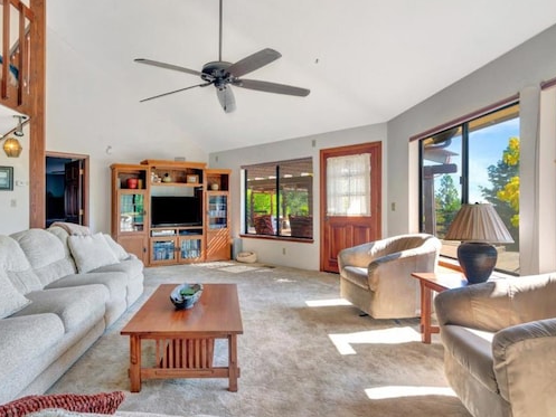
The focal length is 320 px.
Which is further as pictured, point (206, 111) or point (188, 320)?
point (206, 111)

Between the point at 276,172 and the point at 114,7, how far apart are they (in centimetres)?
367

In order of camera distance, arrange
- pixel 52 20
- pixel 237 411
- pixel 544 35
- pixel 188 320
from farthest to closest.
1. pixel 52 20
2. pixel 544 35
3. pixel 188 320
4. pixel 237 411

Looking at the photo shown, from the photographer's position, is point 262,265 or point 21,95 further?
point 262,265

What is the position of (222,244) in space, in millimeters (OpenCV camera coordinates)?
(-1199, 759, 6653)

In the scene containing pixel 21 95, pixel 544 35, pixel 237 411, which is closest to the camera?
pixel 237 411

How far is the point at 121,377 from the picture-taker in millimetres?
1988

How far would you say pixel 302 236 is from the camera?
603 centimetres

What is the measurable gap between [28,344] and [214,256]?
5029mm

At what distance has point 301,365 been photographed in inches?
89.9

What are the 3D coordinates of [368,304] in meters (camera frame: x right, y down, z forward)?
(0.86, 0.93, 3.16)

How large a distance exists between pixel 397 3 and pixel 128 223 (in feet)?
17.2

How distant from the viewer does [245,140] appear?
253 inches

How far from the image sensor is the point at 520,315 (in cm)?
191

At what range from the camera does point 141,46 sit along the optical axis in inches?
189

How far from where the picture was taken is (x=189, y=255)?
6.29m

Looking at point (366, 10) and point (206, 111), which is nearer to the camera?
point (366, 10)

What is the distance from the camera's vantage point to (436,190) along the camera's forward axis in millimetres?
4090

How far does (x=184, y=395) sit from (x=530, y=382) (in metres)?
1.69

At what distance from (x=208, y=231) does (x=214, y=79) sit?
13.4 ft

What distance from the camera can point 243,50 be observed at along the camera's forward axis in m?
4.27

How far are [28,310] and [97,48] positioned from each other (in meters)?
4.87

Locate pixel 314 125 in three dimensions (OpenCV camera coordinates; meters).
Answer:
(0.59, -1.38, 5.52)
